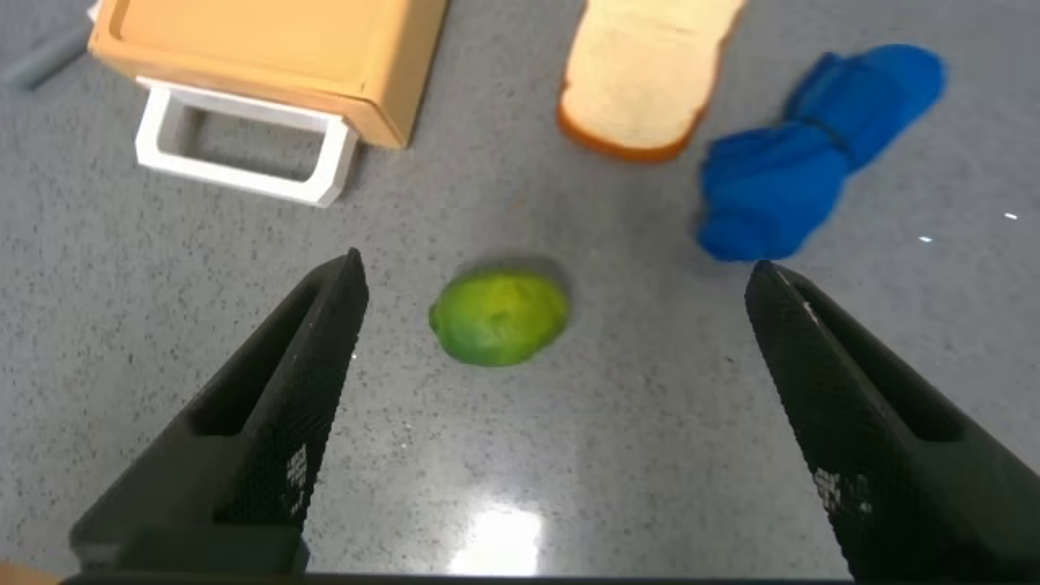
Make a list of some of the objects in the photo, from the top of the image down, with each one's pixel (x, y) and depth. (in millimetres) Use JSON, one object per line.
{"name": "gray marker", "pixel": [51, 56], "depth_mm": 416}
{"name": "orange box with handle", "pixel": [364, 62], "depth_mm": 318}
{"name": "toy bread slice", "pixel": [641, 75], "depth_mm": 367}
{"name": "blue cloth", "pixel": [766, 190], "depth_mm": 315}
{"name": "green toy lime", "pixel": [498, 316], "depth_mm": 312}

